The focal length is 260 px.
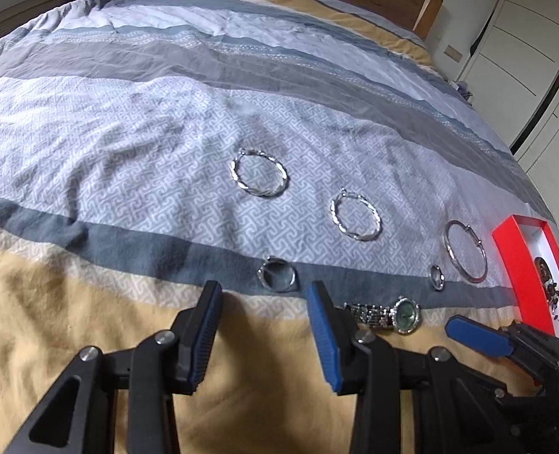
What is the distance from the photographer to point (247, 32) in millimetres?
420

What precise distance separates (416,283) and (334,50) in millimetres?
582

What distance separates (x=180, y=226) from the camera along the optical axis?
13.7 cm

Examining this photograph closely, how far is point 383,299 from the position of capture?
148 mm

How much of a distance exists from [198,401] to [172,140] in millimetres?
166

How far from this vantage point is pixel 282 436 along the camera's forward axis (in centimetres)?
8.9

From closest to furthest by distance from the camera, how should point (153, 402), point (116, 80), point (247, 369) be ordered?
1. point (153, 402)
2. point (247, 369)
3. point (116, 80)

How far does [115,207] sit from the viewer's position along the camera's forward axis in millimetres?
130

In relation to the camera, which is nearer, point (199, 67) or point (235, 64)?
point (199, 67)

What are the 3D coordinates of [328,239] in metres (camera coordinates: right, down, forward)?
(0.031, 0.008, 0.161)

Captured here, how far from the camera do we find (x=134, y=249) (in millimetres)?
122

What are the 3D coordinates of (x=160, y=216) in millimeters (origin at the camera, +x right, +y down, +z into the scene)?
(-66, -6, 137)

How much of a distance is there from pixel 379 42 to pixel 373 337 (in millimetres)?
1350

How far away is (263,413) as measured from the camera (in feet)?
0.310

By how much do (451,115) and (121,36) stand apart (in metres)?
0.732

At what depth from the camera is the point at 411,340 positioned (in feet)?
0.453

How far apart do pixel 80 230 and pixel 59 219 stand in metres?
0.018

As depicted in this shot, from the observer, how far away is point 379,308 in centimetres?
14.5

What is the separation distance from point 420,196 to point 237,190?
0.177m

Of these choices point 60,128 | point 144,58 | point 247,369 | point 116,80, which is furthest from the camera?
point 144,58

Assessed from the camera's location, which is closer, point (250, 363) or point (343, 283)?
point (250, 363)

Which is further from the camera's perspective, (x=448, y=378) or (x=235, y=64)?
(x=235, y=64)

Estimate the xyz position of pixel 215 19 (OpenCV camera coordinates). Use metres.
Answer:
(-0.139, -0.477, 0.450)
